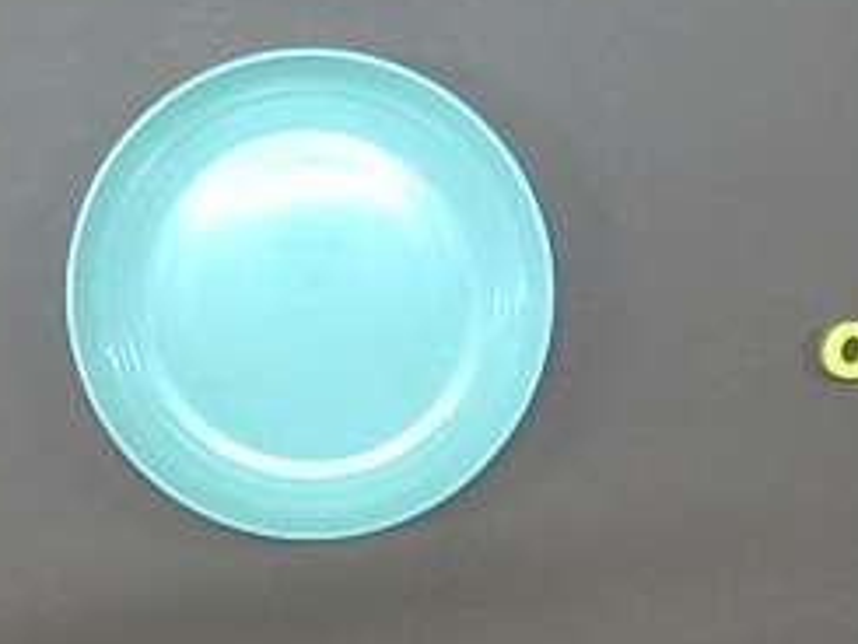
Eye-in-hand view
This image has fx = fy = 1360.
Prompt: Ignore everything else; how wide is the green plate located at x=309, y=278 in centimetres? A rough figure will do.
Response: 20

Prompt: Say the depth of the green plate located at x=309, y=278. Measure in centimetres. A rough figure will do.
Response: 57

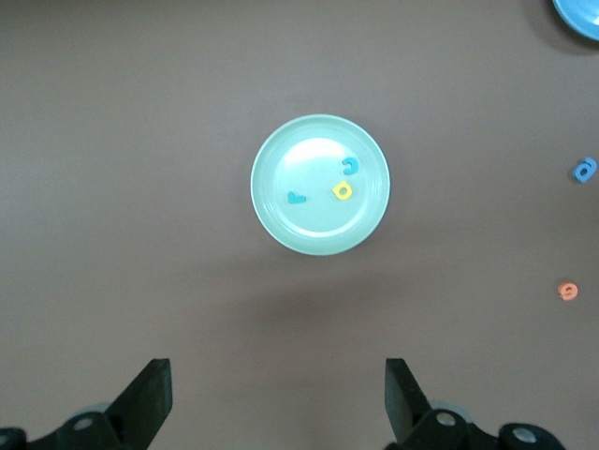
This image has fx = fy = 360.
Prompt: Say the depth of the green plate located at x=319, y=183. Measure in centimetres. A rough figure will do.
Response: 53

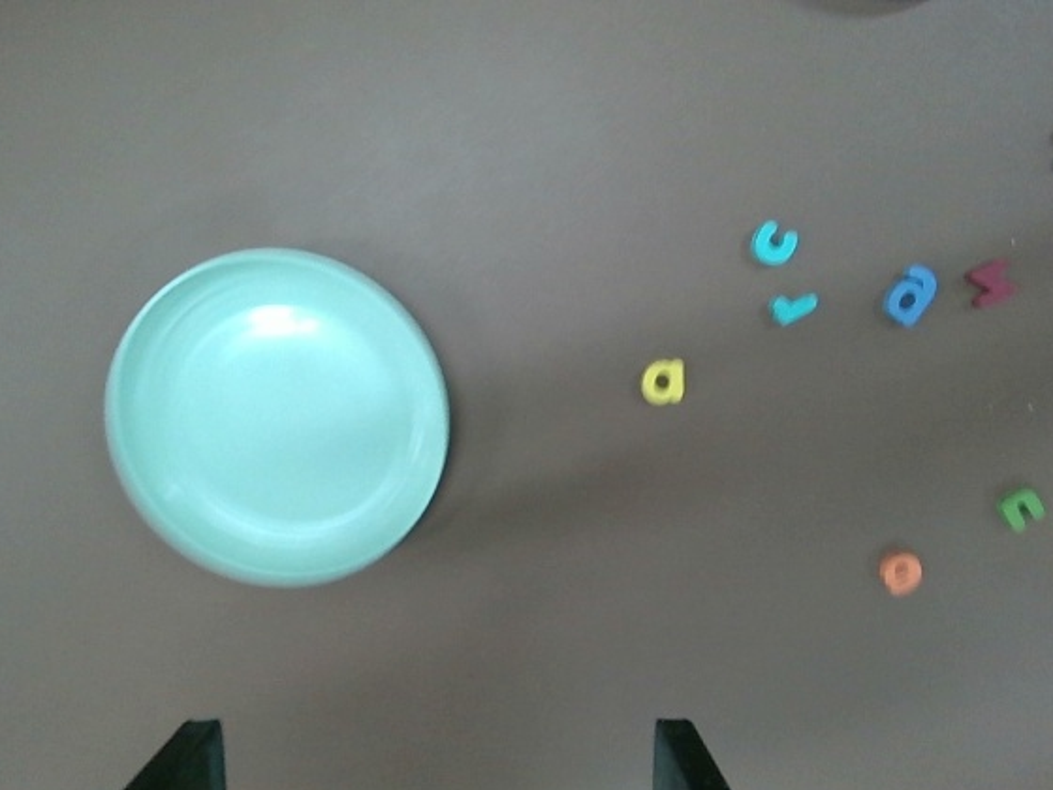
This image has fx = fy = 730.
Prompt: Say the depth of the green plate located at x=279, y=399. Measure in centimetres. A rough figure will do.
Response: 44

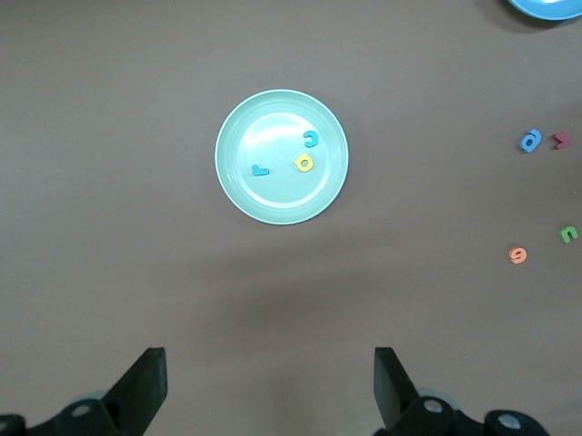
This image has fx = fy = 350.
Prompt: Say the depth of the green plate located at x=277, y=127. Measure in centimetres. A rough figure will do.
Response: 53

